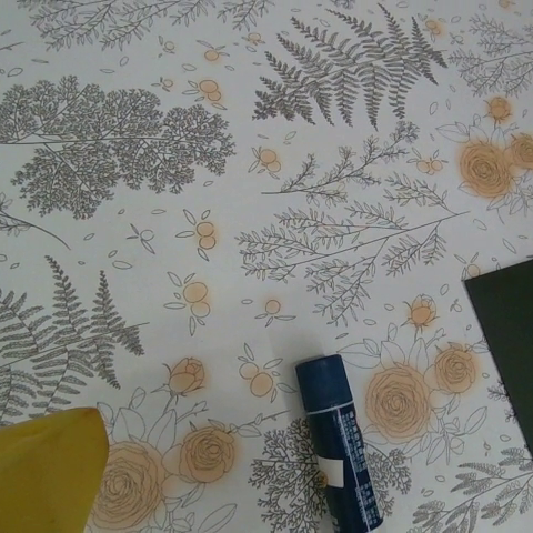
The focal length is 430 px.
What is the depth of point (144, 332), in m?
0.23
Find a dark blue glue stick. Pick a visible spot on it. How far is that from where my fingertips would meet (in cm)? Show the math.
Where the fingertips would meet: pixel (321, 425), depth: about 9.4 cm
Dark blue glue stick: pixel (325, 393), depth: about 21.2 cm
Ahead = object depth - fingertip depth = 21.2 - 9.4 = 11.8 cm
Right of the fingertips: about 0.4 cm
Down from the fingertips: about 2.8 cm
Distance = sqrt(ahead^2 + right^2 + down^2) = sqrt(11.8^2 + 0.4^2 + 2.8^2) = 12.1 cm
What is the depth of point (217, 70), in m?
0.28
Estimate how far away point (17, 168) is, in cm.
23.4
